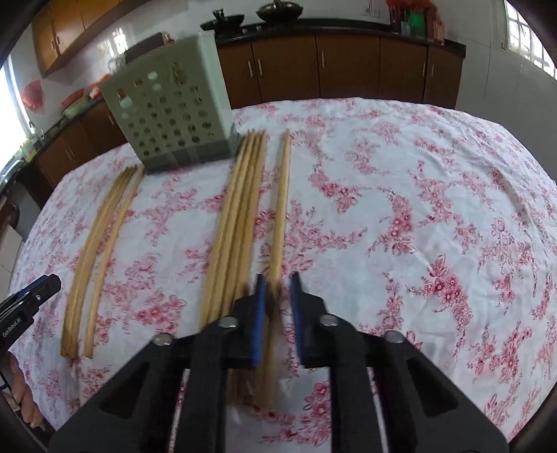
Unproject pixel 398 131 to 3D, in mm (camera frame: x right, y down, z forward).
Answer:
(156, -123, 229)

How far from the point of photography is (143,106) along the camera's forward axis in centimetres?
16.2

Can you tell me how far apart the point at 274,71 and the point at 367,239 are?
4.222 ft

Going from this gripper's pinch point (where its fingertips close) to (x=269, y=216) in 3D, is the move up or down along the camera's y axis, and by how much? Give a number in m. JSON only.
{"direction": "up", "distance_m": 0.044}

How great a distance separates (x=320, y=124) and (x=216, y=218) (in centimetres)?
17.9

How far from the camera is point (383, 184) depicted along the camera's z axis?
17.1 cm

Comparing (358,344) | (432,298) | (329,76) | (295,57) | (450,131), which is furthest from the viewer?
(329,76)

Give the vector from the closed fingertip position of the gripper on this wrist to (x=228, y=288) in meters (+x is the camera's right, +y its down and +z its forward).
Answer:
(-0.033, 0.002, 0.000)

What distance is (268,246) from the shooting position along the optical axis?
5.78 inches

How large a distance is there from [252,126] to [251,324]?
0.837 feet

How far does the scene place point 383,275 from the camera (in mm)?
121

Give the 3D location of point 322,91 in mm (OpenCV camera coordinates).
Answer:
(279, -844, 1132)

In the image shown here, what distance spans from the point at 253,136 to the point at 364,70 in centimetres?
127.3

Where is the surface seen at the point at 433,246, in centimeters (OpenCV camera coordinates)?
(11.3, 1.5, 12.6)

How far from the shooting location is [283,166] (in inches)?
7.68

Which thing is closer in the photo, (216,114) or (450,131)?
(216,114)

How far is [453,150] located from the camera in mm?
199

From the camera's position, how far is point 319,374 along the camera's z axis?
9.2 centimetres

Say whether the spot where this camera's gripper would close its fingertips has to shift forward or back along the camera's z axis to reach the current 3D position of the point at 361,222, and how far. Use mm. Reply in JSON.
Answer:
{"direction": "forward", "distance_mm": 20}

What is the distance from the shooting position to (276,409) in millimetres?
83

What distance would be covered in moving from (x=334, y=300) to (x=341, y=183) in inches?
4.05

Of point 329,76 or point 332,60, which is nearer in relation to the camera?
point 332,60

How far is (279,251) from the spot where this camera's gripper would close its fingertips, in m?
0.023

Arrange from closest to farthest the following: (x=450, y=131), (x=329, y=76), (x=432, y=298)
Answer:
(x=432, y=298) < (x=450, y=131) < (x=329, y=76)

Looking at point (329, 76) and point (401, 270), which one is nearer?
point (401, 270)

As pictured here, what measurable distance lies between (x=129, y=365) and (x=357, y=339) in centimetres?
8.2

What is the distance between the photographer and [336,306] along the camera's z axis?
0.378ft
